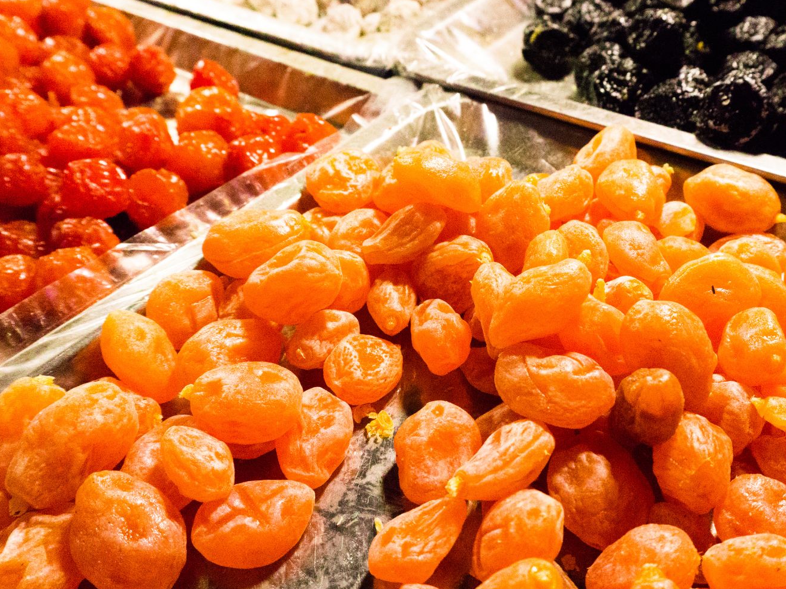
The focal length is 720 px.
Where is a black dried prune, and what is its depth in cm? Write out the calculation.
Position in the image: (734, 111)
Edges: (707, 142), (761, 81)
Apparent size = sqrt((761 - 707)^2 + (142 - 81)^2) = 81 px
True size: about 3.1 cm
Depth = focal length * true size / apparent size = 720 * 3.1 / 81 = 27.6 cm
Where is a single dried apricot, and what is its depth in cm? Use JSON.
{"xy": [126, 536], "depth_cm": 16.7}
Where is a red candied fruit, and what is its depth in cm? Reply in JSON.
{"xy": [13, 180], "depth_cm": 25.6}
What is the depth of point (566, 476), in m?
0.182
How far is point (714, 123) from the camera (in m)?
0.270
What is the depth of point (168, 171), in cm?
27.7
